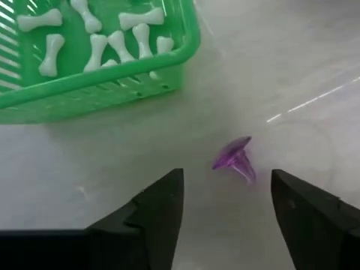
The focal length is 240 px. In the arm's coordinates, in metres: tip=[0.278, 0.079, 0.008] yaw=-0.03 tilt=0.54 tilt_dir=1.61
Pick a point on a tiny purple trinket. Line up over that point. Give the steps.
Tiny purple trinket: at (234, 158)
Spot straight below the gripper: (227, 180)
Offset right in the picture ≈ 0.004 m
Offset up in the picture ≈ 0.011 m
Picture right, in the arm's axes = (cos(yaw), sin(yaw)) = (cos(-0.03), sin(-0.03)) = (1.000, -0.030)
Picture up, in the arm's axes = (-sin(yaw), cos(yaw)) = (0.030, 1.000)
Move = offset right × picture right + offset up × picture up = 0.004 × (1.000, -0.030) + 0.011 × (0.030, 1.000) = (0.004, 0.011) m
New position = tip + move = (0.278, 0.079) + (0.004, 0.011) = (0.282, 0.090) m
Length of the move = √(0.004² + 0.011²) = 0.012 m
Lined up already (within 0.02 m)? 0.012 < 0.02, so yes
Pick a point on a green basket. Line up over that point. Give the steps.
Green basket: at (77, 83)
Spot straight below the gripper: (227, 180)
Offset right in the picture ≈ -0.050 m
Offset up in the picture ≈ 0.030 m
Picture right, in the arm's axes = (cos(yaw), sin(yaw)) = (cos(-0.03), sin(-0.03)) = (1.000, -0.030)
Picture up, in the arm's axes = (-sin(yaw), cos(yaw)) = (0.030, 1.000)
Move = offset right × picture right + offset up × picture up = -0.050 × (1.000, -0.030) + 0.030 × (0.030, 1.000) = (-0.049, 0.032) m
New position = tip + move = (0.278, 0.079) + (-0.049, 0.032) = (0.229, 0.111) m
Length of the move = √((-0.049)² + 0.032²) = 0.059 m
Lined up already (within 0.02 m)? 0.059 ≥ 0.02, so no
